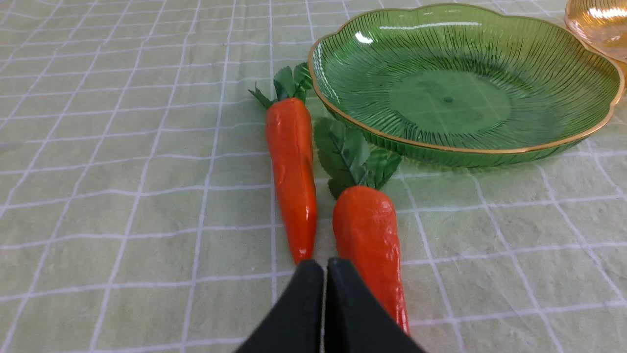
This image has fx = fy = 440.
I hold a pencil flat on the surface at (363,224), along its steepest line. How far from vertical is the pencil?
75°
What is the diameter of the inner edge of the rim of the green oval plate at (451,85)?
22.6 cm
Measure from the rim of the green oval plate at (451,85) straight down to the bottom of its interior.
3.7 cm
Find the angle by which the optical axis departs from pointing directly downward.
48°
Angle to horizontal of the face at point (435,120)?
1°
